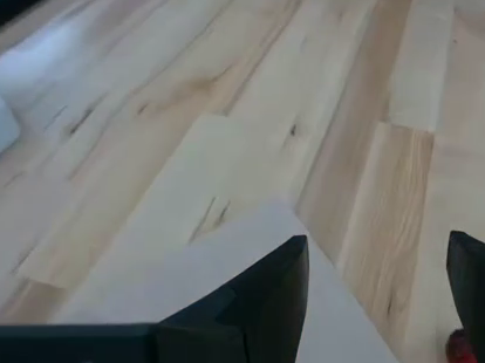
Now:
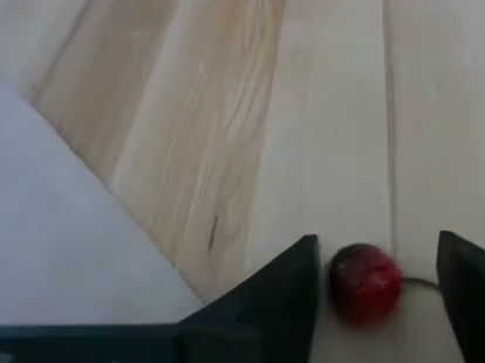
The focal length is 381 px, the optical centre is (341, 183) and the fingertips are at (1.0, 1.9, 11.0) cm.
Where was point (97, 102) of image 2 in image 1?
[327, 217]
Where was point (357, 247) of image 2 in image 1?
[468, 333]
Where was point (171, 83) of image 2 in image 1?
[366, 208]
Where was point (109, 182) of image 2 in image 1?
[336, 265]
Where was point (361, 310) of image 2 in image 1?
out of view
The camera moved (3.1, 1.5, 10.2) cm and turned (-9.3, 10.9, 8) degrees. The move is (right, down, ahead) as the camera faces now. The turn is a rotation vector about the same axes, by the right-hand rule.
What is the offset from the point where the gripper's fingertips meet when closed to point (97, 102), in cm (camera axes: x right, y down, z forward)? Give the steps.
Match in image 1: (327, 217)
Lens distortion: small
With the camera's turn undone = (327, 217) rotated by (9.3, -10.9, -8) degrees = (254, 162)
Parallax in x = 254 - 97 = 157 px
Pixels from centre = 254 - 341 = -87 px
Depth = (focal length × move right - pixels from centre × move ahead) / parallax = (381 × 3.1 - (-87) × 10.2) / 157 = (1181.1 - (-887.4)) / 157 = 2068.5 / 157 = 13.2 cm
Right of the camera ≈ -8.6 cm
Down from the camera ≈ -2.9 cm
From the fingertips = (right, down, depth) - fingertips = (-8.6, -2.9, 13.2) - (1.0, 1.9, 11.0) = (-9.6, -4.8, 2.2) cm
If I closed now, would that point be between the fingertips? no
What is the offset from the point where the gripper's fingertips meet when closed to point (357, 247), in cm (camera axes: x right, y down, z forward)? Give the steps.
Match in image 1: (468, 333)
Lens distortion: too large to triangulate
Depth ≈ 10.1 cm
Right of the camera = (x - centre x) × depth / focal length = (357 - 341) × 10.1 / 381 = 0.4 cm
Down from the camera = (y - centre y) × depth / focal length = (247 - 183) × 10.1 / 381 = 1.7 cm
From the fingertips = (right, down, depth) - fingertips = (0.4, 1.7, 10.1) - (1.0, 1.9, 11.0) = (-0.6, -0.2, -0.9) cm
If I closed now, would that point be between the fingertips? yes
